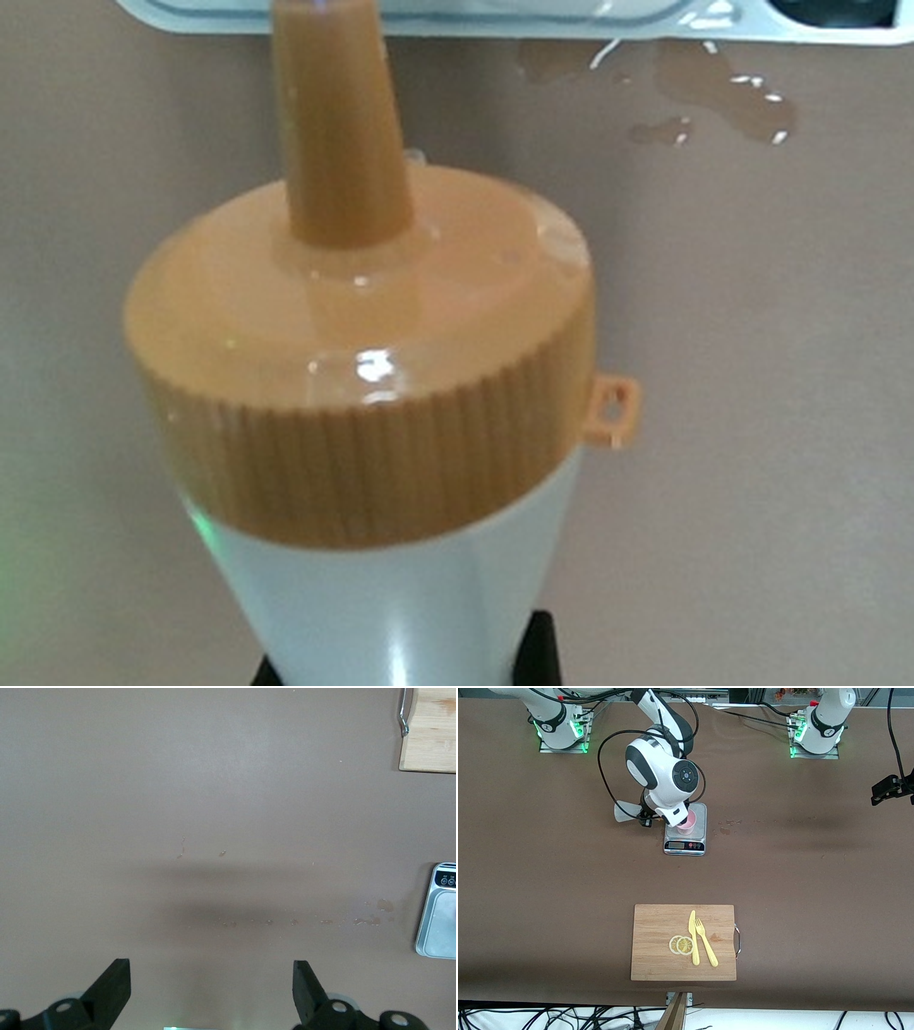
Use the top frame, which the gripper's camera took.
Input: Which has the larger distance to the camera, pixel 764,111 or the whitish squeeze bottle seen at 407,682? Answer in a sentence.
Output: Of pixel 764,111 and the whitish squeeze bottle seen at 407,682, the more remote from the camera is pixel 764,111.
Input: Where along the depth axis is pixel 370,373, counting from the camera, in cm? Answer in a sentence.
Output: In this image, the depth of pixel 370,373 is roughly 8.6 cm.
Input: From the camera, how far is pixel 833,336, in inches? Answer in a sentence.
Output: The z-distance from the camera to pixel 833,336 is 10.5 in.
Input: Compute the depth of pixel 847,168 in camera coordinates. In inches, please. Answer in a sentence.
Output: Pixel 847,168 is at a depth of 9.4 in.
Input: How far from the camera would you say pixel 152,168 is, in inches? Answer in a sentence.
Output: In camera coordinates, pixel 152,168 has a depth of 11.3 in.
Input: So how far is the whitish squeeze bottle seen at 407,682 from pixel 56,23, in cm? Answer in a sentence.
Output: The distance from the whitish squeeze bottle seen at 407,682 to pixel 56,23 is 23.2 cm.
